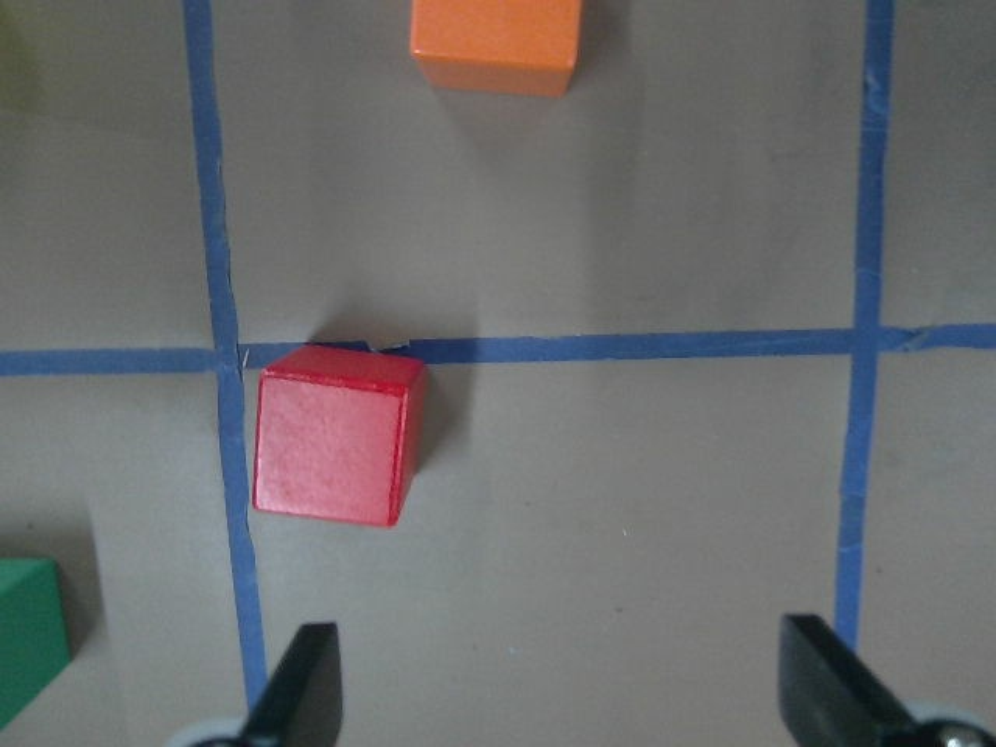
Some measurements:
Q: Is the arm lined up on the red block at x=340, y=411, give or take 1 inch?
1. No
2. Yes
A: 1
